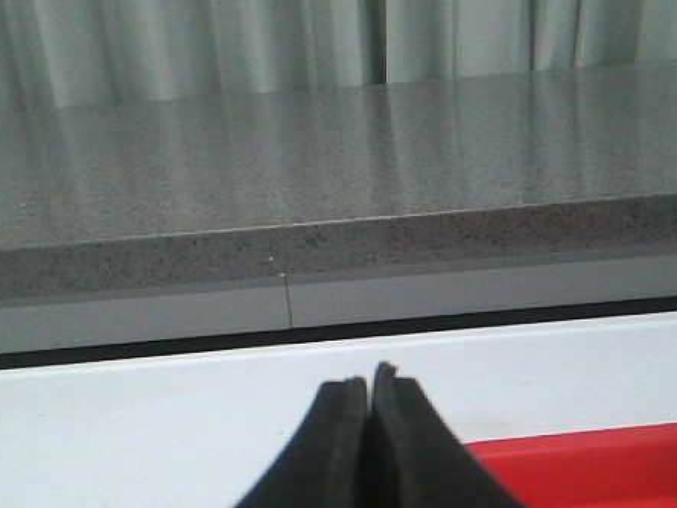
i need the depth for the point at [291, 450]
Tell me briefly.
Approximately 0.097 meters.

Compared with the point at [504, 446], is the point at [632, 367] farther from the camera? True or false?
true

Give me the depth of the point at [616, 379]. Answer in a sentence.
The depth is 0.491 meters.

